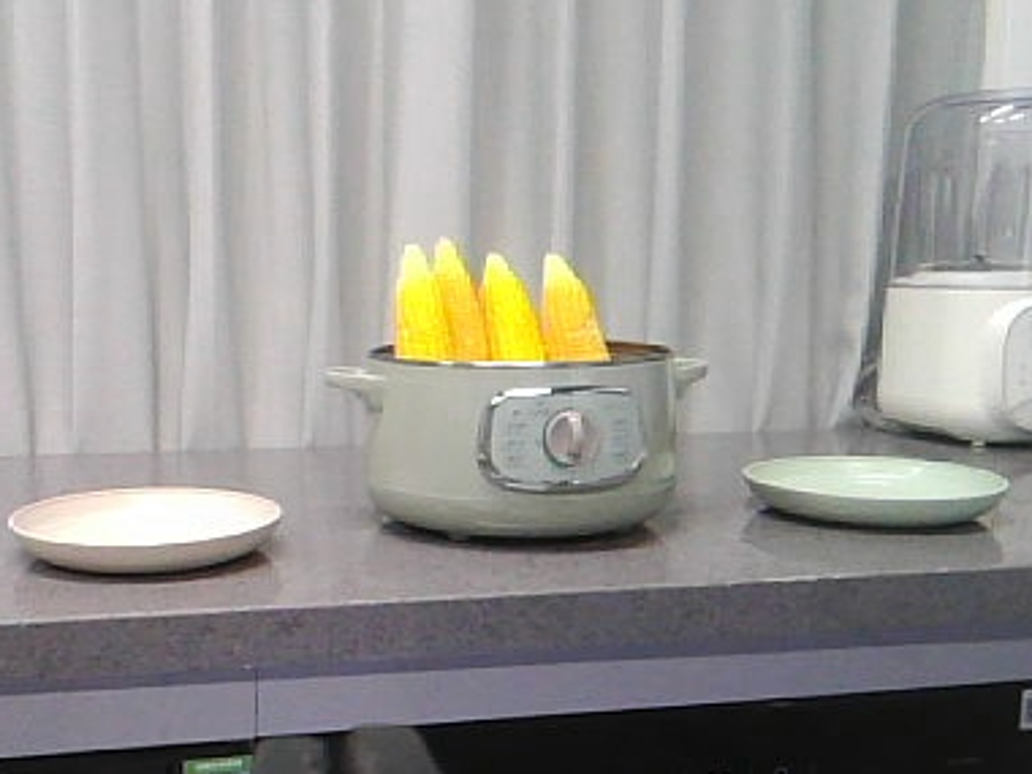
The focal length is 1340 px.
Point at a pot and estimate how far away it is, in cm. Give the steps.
Location: (490, 446)
Opposite edges: (369, 445), (670, 438)
Size in pixels = √((670 - 369)² + (445 - 438)²) = 301 px
True size ≈ 22.2 cm
Depth = focal length · true size / size in pixels = 1340 · 22.2 / 301 = 98.8 cm
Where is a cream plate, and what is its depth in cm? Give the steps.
Location: (148, 514)
Opposite edges: (12, 529), (272, 529)
Size in pixels = 272 - 12 = 260 px
True size ≈ 18.8 cm
Depth = focal length · true size / size in pixels = 1340 · 18.8 / 260 = 96.9 cm
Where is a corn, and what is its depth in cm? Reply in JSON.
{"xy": [568, 316], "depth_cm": 109.1}
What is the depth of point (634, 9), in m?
1.442
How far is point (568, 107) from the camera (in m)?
1.428
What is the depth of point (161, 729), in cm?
84.2
